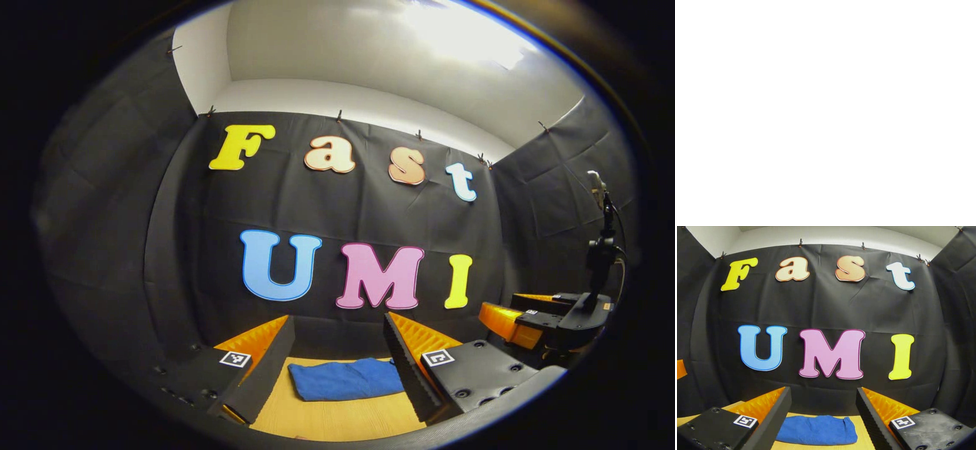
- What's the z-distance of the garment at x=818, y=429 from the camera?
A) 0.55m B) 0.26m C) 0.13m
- A
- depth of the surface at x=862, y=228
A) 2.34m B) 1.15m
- B
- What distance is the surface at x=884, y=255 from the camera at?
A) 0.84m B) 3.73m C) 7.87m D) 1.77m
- A
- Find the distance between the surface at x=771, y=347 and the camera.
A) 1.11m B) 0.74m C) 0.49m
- B
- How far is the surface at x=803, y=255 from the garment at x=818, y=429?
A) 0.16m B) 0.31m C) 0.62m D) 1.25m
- D
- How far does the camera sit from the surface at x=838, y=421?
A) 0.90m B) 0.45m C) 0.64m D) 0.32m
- C
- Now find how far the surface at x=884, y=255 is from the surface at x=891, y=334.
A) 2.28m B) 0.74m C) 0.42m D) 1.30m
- B
